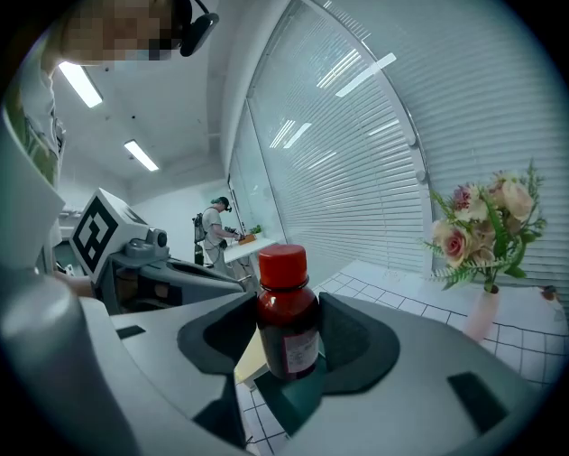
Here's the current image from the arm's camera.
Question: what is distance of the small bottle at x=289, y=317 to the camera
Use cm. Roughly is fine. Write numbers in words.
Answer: nine centimetres

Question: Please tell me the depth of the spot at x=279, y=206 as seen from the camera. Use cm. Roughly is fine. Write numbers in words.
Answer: one hundred twenty-seven centimetres

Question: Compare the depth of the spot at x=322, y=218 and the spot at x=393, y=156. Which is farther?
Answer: the spot at x=322, y=218

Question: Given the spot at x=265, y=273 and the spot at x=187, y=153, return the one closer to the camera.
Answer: the spot at x=265, y=273

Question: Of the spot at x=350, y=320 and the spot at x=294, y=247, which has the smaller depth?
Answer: the spot at x=350, y=320

